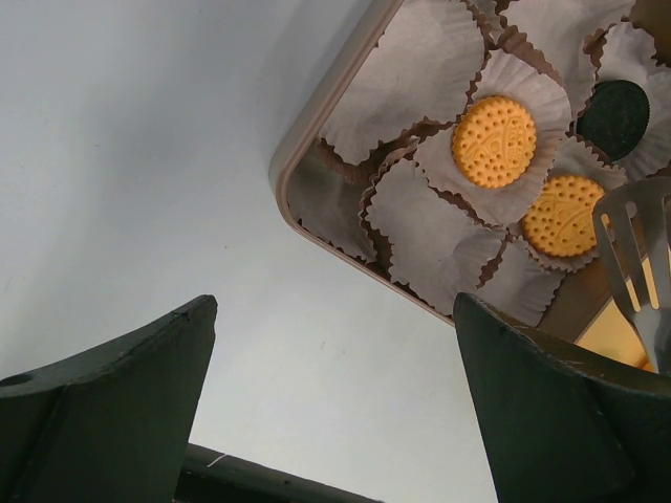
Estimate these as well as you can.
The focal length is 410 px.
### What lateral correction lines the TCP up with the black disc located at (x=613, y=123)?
Right: 16.1 centimetres

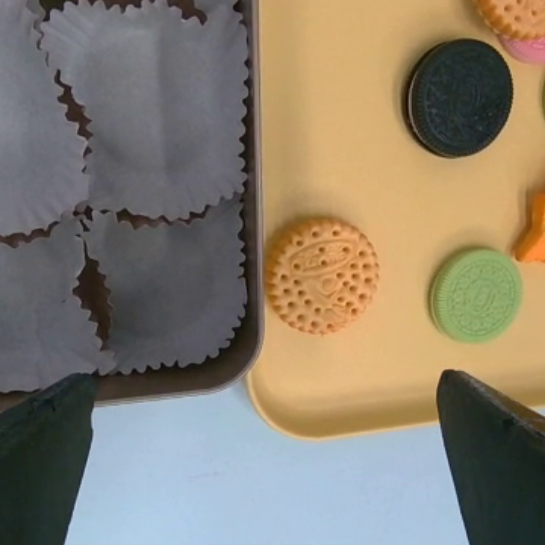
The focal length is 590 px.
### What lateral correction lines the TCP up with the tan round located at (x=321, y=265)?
Right: 2.2 centimetres

